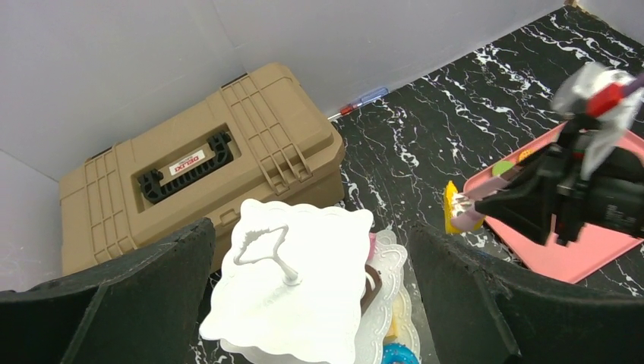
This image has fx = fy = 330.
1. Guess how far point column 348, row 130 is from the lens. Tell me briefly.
727 mm from the camera.
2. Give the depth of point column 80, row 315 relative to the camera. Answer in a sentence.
I'd say 64 mm.
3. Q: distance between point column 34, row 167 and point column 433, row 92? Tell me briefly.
Somewhere around 790 mm.
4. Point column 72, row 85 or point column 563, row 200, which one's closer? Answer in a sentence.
Point column 563, row 200 is nearer.
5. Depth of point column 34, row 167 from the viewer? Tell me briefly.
Maybe 568 mm.
